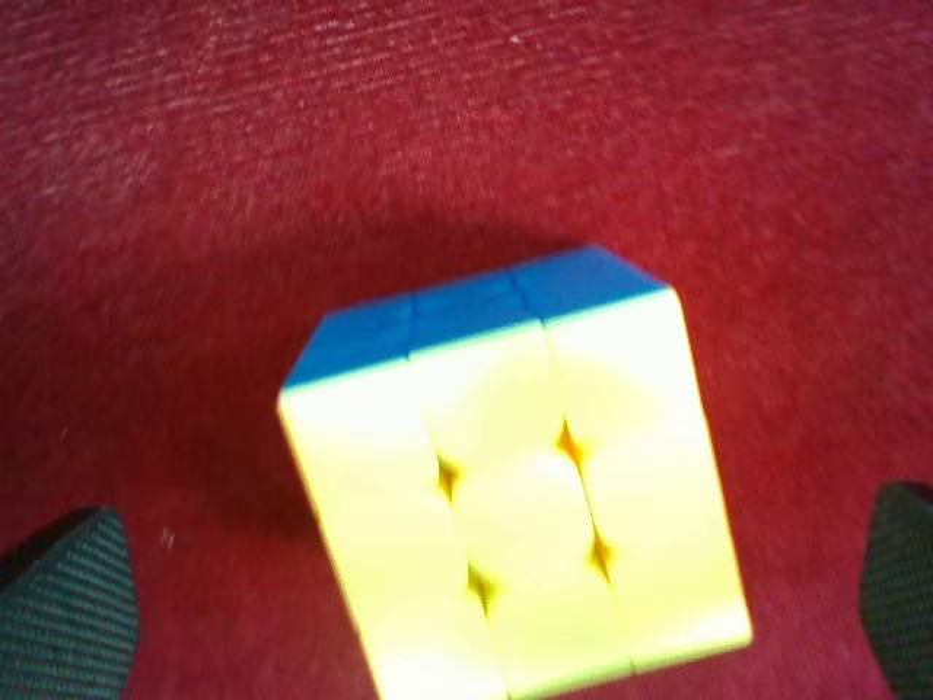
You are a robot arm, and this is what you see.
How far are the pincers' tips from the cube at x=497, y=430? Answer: ~0.017 metres
